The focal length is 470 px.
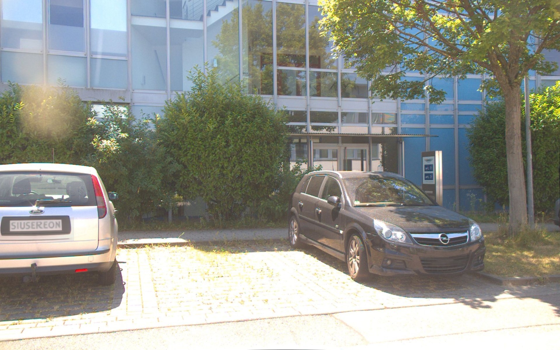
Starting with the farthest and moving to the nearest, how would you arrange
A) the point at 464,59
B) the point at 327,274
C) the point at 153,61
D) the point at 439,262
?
the point at 153,61, the point at 464,59, the point at 327,274, the point at 439,262

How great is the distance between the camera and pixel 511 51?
380 inches

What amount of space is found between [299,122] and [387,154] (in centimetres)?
423

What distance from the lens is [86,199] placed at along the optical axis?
6.50m

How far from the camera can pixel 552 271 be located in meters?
6.74

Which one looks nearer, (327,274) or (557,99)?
(327,274)

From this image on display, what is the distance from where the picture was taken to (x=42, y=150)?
10220 mm

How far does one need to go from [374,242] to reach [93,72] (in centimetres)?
1169

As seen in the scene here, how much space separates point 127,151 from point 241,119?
280cm

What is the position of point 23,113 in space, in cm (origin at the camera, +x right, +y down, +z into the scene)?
(-560, -119, 1010)

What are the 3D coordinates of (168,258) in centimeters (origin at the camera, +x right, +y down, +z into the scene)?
(-199, 141, 807)

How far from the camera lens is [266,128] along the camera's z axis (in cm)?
1203

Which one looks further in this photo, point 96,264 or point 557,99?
point 557,99

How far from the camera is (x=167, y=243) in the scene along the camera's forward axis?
366 inches

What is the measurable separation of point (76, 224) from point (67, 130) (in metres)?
5.99

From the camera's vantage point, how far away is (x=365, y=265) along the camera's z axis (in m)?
6.33

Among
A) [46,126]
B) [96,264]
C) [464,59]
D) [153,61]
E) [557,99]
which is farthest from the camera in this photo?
[153,61]

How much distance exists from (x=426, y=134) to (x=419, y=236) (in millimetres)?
12722

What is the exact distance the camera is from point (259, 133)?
11.8 m

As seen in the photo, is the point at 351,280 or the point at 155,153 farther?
the point at 155,153

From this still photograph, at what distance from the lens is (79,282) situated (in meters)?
6.12

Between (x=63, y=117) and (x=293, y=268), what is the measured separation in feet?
21.6

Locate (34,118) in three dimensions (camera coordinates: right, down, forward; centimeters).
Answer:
(-542, -111, 1023)
